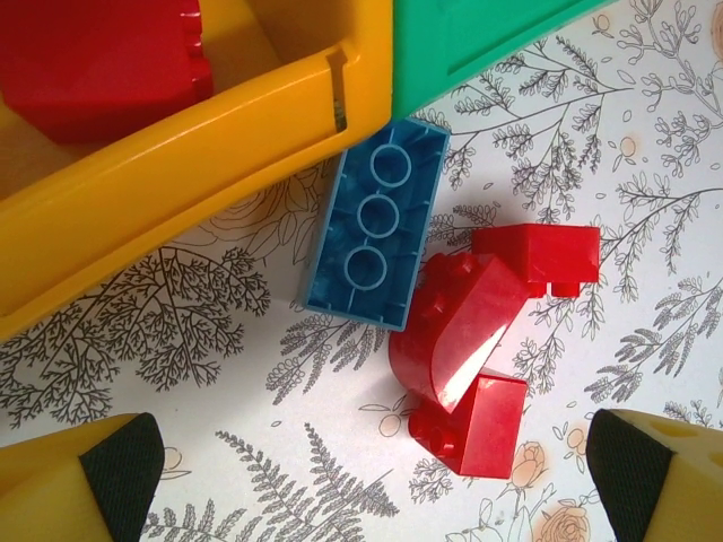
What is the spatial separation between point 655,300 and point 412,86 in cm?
16.2

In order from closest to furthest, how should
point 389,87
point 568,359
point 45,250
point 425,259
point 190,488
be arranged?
point 45,250 → point 389,87 → point 190,488 → point 425,259 → point 568,359

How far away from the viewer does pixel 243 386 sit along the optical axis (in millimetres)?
141

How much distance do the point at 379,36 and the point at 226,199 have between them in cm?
5.3

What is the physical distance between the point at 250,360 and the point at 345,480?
54mm

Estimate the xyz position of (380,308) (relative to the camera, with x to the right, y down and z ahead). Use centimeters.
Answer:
(0.5, 1.1, 13.6)

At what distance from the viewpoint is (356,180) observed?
0.133 m

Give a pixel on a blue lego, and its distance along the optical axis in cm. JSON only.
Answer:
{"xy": [379, 226], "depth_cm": 13.6}

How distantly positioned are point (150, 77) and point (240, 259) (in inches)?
2.28

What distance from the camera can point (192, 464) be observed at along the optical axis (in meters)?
0.136

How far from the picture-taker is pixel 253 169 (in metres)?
0.109

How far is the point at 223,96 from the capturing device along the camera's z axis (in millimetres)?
97

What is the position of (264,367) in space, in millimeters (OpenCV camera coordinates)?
(-33, 31, 143)

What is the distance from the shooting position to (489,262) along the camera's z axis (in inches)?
5.31

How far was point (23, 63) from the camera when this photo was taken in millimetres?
92

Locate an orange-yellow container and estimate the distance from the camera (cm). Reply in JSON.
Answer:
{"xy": [171, 148], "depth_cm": 9.4}

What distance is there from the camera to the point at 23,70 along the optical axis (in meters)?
0.092

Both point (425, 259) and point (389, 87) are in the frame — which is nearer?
point (389, 87)

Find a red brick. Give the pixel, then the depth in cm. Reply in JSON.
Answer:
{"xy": [103, 58], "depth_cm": 9.7}
